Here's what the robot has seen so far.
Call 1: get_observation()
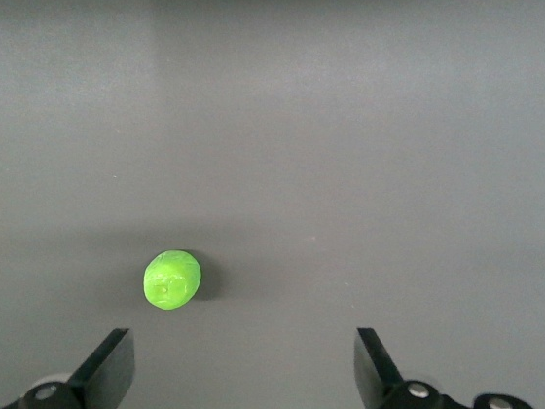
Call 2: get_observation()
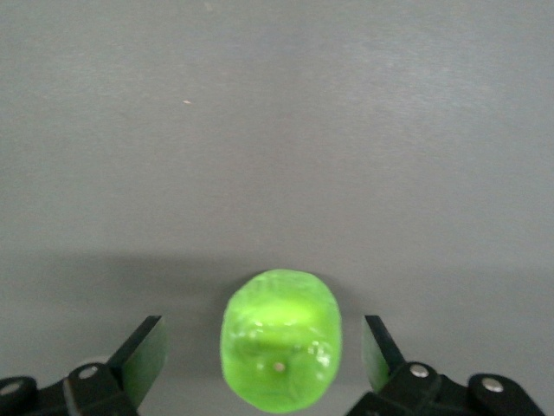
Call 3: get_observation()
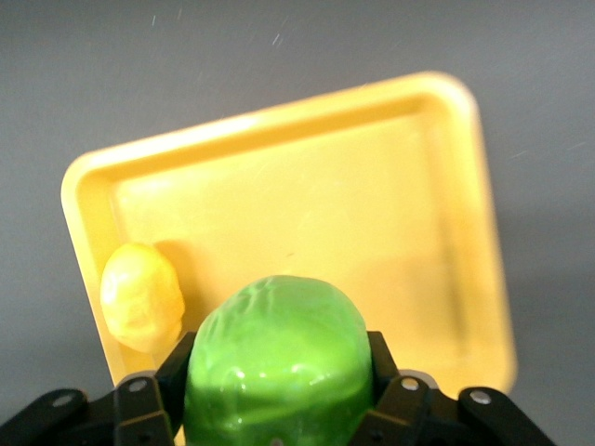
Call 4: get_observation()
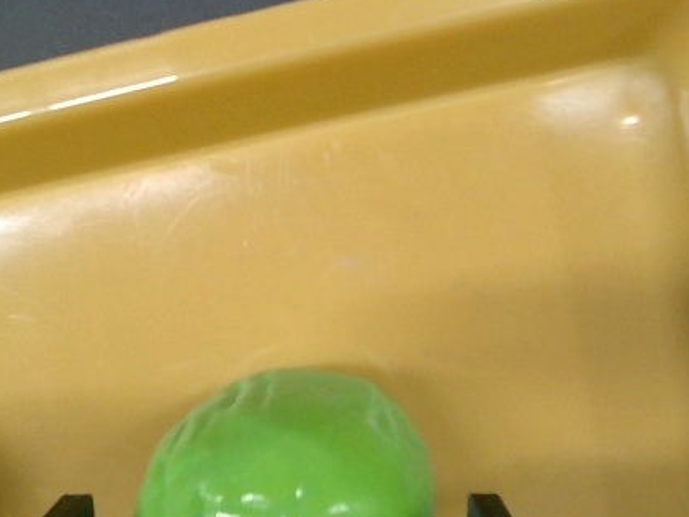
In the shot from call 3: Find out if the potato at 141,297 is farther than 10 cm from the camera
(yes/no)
yes
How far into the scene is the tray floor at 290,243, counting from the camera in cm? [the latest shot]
~18.0 cm
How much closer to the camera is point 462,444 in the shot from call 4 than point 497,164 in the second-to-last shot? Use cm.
10.8 cm
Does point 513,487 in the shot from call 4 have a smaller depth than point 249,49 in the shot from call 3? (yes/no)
yes
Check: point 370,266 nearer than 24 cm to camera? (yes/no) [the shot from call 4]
yes
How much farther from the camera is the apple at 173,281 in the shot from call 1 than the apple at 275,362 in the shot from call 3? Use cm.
36.6 cm
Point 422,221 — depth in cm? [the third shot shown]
~29.7 cm
